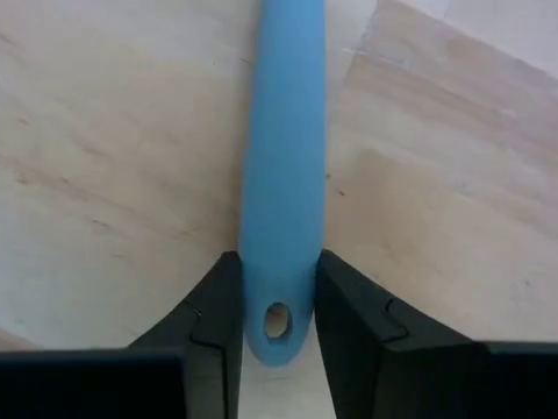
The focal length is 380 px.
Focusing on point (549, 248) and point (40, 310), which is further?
point (549, 248)

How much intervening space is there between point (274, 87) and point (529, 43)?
0.231 feet

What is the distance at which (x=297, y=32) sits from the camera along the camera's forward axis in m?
0.094

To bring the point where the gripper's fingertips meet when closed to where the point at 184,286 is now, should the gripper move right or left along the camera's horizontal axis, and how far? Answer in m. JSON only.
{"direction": "left", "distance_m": 0.026}

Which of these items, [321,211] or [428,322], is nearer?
[428,322]

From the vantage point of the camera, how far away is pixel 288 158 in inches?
3.77

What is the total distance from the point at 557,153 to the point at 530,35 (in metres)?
0.032

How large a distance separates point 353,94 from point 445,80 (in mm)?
25

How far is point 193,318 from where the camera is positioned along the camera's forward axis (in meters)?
0.066

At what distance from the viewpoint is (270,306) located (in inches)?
3.86

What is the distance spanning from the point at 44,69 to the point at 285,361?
9.5 cm

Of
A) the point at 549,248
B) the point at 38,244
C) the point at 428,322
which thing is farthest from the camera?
the point at 549,248

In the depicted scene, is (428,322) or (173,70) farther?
(173,70)

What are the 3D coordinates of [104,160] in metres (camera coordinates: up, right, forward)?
(0.012, -0.044, 0.091)

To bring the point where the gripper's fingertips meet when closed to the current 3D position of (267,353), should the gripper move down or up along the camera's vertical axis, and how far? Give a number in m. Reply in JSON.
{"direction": "down", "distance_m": 0.019}

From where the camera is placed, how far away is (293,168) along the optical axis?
0.096m

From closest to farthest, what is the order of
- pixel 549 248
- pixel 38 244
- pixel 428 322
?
pixel 428 322
pixel 38 244
pixel 549 248

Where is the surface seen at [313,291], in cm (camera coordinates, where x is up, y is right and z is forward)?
(-2.1, 0.9, 10.0)

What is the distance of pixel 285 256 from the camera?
0.097m

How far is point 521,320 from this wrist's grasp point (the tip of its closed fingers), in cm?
6.8

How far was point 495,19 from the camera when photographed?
10.5 centimetres

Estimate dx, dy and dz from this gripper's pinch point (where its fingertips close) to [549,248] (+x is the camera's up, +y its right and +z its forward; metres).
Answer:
(0.007, 0.074, 0.002)

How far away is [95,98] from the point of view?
0.294 feet

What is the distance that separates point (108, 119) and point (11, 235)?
0.124 ft

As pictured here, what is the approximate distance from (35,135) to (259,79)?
0.188 ft

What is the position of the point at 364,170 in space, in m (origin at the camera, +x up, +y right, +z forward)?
(0.010, 0.022, 0.102)

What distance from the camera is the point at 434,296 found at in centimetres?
10.7
